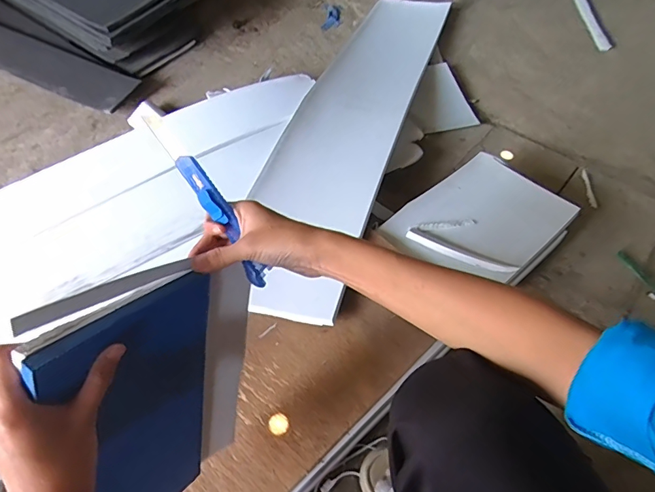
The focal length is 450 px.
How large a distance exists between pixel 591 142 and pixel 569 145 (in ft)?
0.190

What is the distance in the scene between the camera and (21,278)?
824mm

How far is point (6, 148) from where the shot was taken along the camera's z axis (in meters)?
1.064

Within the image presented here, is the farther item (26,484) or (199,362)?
(199,362)

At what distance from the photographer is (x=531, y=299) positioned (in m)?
0.322

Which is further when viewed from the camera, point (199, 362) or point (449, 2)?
point (449, 2)

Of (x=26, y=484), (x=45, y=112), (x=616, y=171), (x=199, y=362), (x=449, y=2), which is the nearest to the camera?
(x=26, y=484)

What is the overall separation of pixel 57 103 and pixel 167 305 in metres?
1.033

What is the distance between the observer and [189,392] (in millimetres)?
439

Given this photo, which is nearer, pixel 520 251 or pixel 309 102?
pixel 520 251

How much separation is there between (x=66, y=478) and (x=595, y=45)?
5.035ft

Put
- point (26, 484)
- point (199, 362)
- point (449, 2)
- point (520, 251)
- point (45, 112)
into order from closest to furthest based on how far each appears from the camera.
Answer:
point (26, 484) → point (199, 362) → point (520, 251) → point (45, 112) → point (449, 2)

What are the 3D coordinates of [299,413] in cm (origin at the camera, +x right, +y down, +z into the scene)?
(-3.9, 22.9, 60.8)

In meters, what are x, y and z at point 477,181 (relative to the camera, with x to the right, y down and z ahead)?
(0.284, -0.122, 0.843)

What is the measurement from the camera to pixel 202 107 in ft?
3.346

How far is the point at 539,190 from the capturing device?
0.817 meters

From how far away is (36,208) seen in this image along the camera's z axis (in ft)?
3.064

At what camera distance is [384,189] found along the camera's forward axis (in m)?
0.901

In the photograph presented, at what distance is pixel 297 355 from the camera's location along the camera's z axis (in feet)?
2.140

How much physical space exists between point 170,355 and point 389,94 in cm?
81.2

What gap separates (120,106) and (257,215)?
88.8 centimetres

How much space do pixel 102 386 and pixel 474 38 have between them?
1.275 m

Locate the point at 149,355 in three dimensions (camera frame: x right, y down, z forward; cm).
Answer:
(-14.8, 9.1, 37.1)
